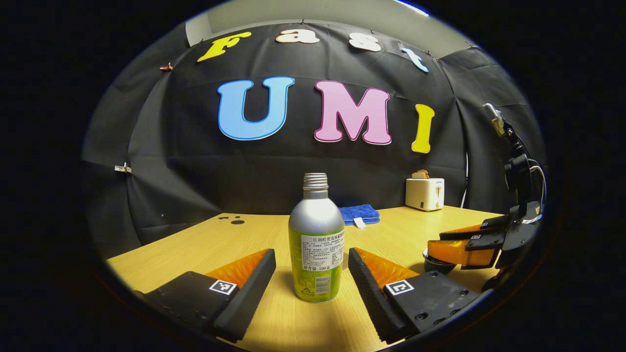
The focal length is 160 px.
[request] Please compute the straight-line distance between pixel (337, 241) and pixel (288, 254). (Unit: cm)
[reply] approximately 20.6cm
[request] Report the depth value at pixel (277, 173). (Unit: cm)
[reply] approximately 59.3cm
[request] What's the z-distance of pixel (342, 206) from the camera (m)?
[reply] approximately 0.655m
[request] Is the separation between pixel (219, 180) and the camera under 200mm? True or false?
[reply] false
